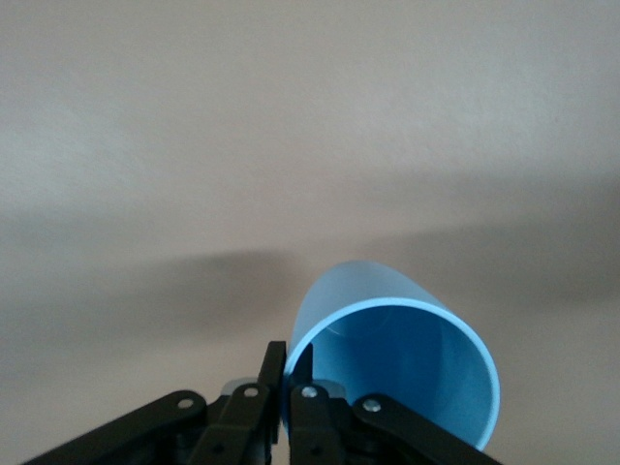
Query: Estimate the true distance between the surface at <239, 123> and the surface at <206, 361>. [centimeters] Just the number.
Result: 22.1
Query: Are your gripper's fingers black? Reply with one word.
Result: Yes
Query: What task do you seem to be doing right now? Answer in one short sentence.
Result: I seem to be picking up or moving a blue cup.
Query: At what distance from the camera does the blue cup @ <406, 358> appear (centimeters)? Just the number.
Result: 20.5
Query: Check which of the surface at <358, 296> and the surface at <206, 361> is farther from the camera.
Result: surface at <206, 361>
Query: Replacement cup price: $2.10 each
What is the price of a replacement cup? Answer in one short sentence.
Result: A replacement cup costs $2.10.
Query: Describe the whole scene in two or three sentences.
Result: A light blue cup is held at its rim by a black gripper with silver screws, with its open end facing the camera. Behind it is a plain, pale greyish-beige surface with soft shadows and brighter patches. No other objects are in view.
